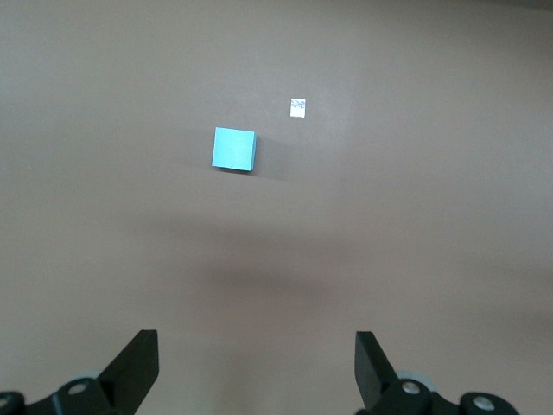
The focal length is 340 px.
Does point (199,194) lie beyond 90 cm of the camera?

nope

Point (31,369) is how far from the camera?

64.3 cm

How far is point (126,21) from where the picture was taken?

54.3 cm

What's the camera's distance to point (403,113)?

56.6 cm

I want to know how far point (272,344) is from the camera.

63.3 cm

Could you estimate how far point (530,214) is from the camera?

59.6 cm

How far away does point (475,32) sit from the point where this was shot?

54.5 cm

Distance, point (403,113) to point (31,369)?

83.9 cm

